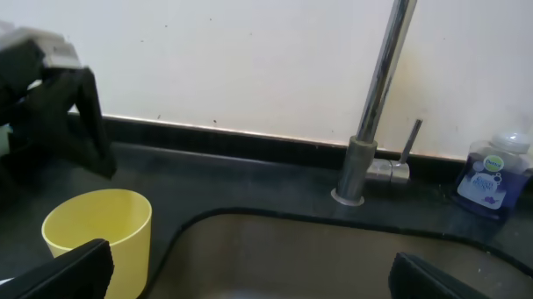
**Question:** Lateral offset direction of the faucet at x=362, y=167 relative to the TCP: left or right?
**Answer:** My answer: right.

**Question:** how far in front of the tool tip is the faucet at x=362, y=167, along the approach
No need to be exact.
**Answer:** Roughly 0.29 m ahead of the tips.

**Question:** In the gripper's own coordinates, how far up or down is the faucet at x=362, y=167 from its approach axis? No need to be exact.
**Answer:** It's 0.13 m down in the gripper's frame.

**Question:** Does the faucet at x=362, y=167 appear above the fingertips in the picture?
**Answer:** Yes.

